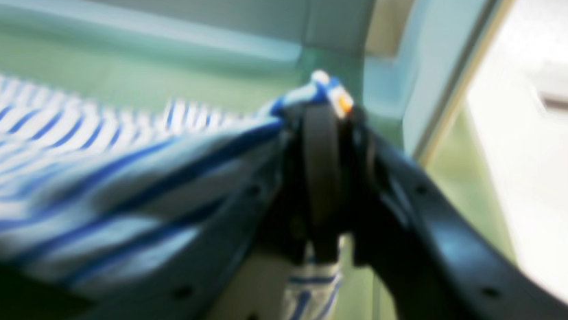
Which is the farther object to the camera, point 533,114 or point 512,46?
point 512,46

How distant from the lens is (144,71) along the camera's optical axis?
57.2 cm

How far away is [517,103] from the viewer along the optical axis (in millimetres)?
626

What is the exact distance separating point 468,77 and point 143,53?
0.47 meters

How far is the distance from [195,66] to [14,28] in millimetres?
266

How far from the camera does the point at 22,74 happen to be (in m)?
0.54

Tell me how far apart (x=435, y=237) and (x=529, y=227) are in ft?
1.52

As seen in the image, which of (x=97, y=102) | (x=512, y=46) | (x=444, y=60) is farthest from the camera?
(x=512, y=46)

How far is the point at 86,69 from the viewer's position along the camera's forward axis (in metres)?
0.56

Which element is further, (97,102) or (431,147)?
(97,102)

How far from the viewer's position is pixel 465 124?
0.54 m

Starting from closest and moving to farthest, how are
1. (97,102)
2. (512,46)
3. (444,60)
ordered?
1. (444,60)
2. (97,102)
3. (512,46)

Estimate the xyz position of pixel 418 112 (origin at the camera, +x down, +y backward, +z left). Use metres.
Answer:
(-0.061, -0.458, -0.171)

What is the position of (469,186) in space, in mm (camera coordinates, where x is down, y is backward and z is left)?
(34, -455, -239)

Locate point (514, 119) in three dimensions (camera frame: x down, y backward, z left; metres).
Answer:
(-0.070, -0.590, -0.392)

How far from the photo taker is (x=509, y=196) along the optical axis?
0.46m

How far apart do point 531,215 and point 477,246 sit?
0.48 meters

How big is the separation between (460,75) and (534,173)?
0.26 m

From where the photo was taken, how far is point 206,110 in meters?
0.52

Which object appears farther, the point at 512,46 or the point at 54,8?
the point at 512,46

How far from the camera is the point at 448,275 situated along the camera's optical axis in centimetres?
5.7

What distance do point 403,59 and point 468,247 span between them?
59.6cm

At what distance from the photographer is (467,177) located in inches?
18.39
